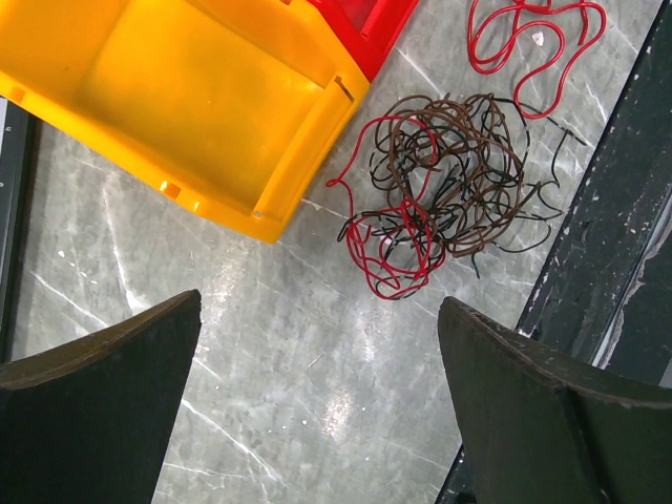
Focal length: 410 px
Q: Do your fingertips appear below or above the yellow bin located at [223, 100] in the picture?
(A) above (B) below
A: (B) below
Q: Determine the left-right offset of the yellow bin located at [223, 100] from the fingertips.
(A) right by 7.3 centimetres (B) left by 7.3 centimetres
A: (B) left by 7.3 centimetres
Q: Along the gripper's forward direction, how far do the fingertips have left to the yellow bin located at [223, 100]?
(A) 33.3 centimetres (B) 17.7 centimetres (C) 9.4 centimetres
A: (B) 17.7 centimetres
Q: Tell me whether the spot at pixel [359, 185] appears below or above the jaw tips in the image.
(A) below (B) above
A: (B) above
